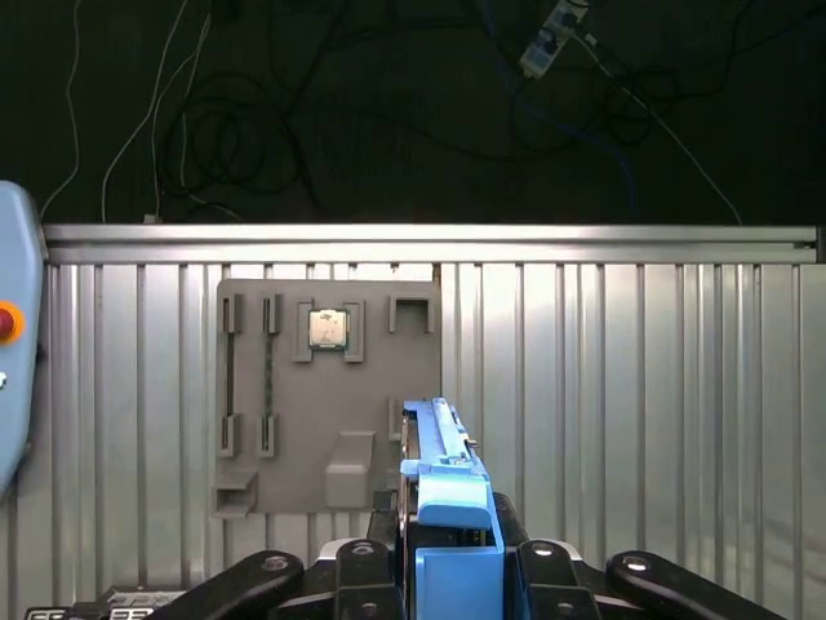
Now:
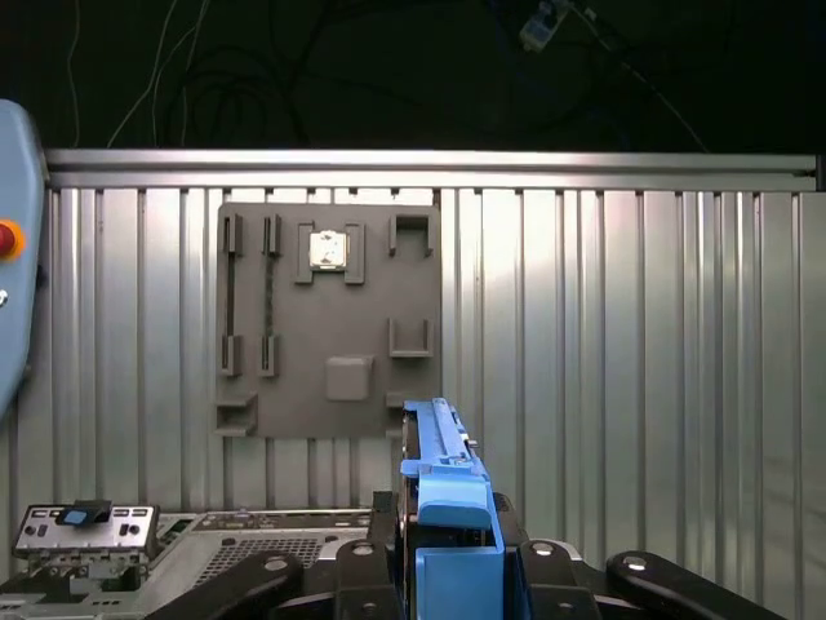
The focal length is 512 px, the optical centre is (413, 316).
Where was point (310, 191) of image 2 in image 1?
[309, 266]
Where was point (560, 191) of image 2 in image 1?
[561, 265]
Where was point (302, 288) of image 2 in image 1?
[302, 367]
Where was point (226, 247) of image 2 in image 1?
[225, 327]
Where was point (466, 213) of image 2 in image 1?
[466, 288]
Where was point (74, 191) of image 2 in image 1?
[73, 267]
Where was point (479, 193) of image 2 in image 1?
[479, 267]
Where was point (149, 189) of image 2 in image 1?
[148, 264]
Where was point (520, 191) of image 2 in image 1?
[520, 265]
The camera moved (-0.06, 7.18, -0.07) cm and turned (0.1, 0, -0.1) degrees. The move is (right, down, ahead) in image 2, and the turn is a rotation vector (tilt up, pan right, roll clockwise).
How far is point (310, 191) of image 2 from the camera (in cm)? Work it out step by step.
In image 1: (309, 266)
Lens distortion: small
Without the rotation = (309, 266) rotated by (-0.1, 0, 0.1) degrees = (309, 267)
Parallax in y = 267 - 191 = 76 px
Pixels from centre = 267 - 316 = -49 px
Depth = (focal length * move down - pixels from centre * move ahead) / parallax = (512 * 7.18 - (-49) * (-0.07)) / 76 = (3676.16 - 3.43) / 76 = 3672.73 / 76 = 48.3 cm
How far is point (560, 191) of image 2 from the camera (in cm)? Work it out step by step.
In image 1: (561, 265)
Lens distortion: small
Without the rotation = (561, 265) rotated by (-0.1, 0, 0.1) degrees = (561, 266)
Parallax in y = 266 - 191 = 75 px
Pixels from centre = 266 - 316 = -50 px
Depth = (focal length * move down - pixels from centre * move ahead) / parallax = (512 * 7.18 - (-50) * (-0.07)) / 75 = (3676.16 - 3.5) / 75 = 3672.66 / 75 = 49.0 cm
